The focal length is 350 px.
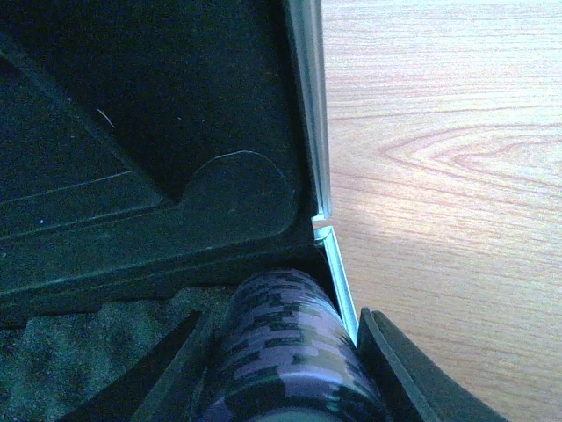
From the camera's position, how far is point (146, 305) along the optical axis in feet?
0.453

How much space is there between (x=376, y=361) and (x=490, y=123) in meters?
0.159

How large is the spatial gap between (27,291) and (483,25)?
0.942 feet

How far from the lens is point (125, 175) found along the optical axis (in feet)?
0.413

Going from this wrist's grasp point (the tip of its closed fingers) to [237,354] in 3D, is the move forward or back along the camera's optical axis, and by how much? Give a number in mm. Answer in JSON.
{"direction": "back", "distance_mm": 23}

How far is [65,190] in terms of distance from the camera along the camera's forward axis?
0.418 feet

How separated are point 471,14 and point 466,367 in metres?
0.228

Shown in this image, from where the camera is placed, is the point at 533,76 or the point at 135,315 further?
the point at 533,76

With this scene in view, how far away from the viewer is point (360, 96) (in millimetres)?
209

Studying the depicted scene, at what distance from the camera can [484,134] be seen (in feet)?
0.581

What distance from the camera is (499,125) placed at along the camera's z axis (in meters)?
0.178

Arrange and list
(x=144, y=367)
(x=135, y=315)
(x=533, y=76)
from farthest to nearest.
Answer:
(x=533, y=76) > (x=135, y=315) > (x=144, y=367)

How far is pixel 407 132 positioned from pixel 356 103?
0.122 ft

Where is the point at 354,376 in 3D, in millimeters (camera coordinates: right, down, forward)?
(14, 32, 65)

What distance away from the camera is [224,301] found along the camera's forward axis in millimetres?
133

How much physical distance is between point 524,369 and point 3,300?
0.189 meters

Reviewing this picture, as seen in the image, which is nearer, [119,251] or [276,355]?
[276,355]

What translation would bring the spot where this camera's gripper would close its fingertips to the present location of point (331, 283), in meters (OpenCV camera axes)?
(0.017, -0.008, 0.028)

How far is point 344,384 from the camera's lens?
0.198 feet

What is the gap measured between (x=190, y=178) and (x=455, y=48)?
0.640 feet

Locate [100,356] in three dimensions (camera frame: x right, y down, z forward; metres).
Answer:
(-0.070, 0.056, 0.131)

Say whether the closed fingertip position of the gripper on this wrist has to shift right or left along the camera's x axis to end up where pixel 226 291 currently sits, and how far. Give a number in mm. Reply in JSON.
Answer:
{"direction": "left", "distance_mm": 23}

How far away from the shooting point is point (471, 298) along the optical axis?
13.5cm

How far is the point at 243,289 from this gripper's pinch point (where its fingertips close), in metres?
0.021

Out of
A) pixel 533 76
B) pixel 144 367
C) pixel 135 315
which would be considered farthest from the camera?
pixel 533 76

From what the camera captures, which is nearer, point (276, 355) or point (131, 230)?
point (276, 355)

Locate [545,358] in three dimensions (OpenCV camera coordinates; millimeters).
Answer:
(94, 52, 121)
